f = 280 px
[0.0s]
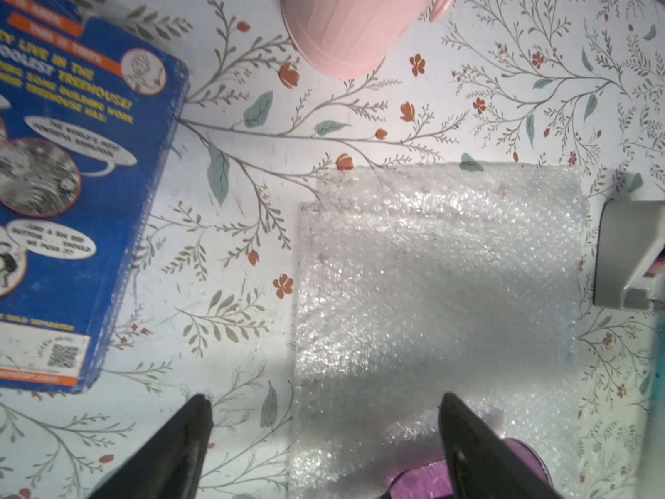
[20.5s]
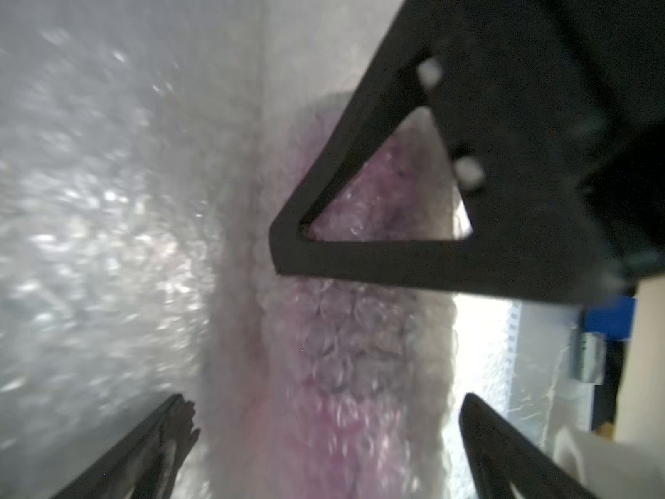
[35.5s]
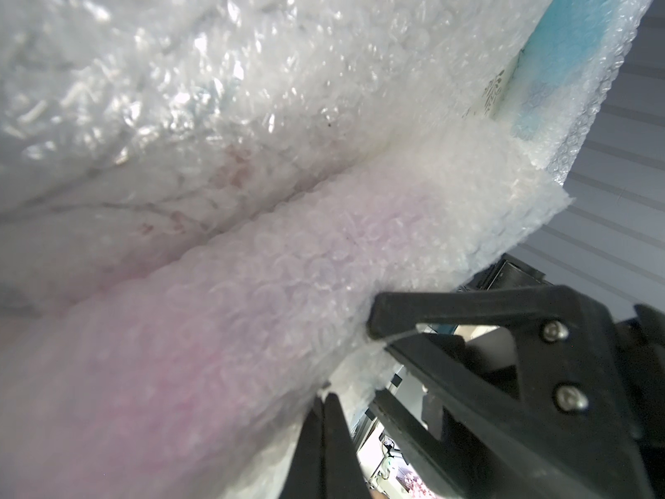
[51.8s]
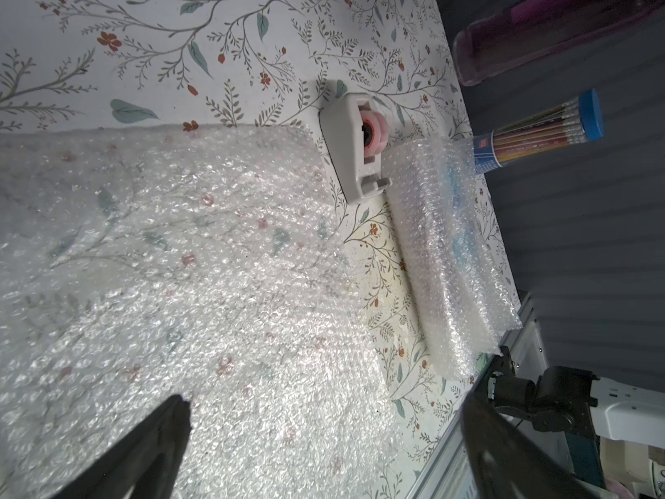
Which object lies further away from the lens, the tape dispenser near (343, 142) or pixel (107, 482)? the tape dispenser near (343, 142)
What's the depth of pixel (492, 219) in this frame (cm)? approximately 63.8 cm
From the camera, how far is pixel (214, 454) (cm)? approximately 22.7 cm
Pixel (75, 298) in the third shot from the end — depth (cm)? approximately 8.4 cm
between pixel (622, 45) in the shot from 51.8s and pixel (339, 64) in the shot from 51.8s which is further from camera pixel (622, 45) in the shot from 51.8s
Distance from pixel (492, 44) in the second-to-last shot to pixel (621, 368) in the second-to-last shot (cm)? approximately 21.7 cm
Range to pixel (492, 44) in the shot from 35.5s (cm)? approximately 21.0 cm
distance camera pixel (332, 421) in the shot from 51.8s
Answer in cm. approximately 30.5 cm
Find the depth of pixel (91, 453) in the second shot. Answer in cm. approximately 8.7 cm
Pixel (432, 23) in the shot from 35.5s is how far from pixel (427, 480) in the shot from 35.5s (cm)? approximately 19.0 cm
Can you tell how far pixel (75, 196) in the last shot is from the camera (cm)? approximately 19.0 cm
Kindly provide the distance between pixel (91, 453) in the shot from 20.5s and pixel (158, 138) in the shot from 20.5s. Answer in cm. approximately 10.0 cm
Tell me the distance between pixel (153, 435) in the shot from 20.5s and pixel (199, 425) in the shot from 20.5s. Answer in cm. approximately 3.7 cm
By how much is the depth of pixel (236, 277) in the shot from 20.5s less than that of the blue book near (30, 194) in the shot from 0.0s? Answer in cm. 2.6 cm
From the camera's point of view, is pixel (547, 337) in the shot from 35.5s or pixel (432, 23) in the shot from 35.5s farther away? pixel (432, 23) in the shot from 35.5s
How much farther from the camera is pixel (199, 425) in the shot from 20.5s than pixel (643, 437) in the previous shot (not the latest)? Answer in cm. 3.3 cm
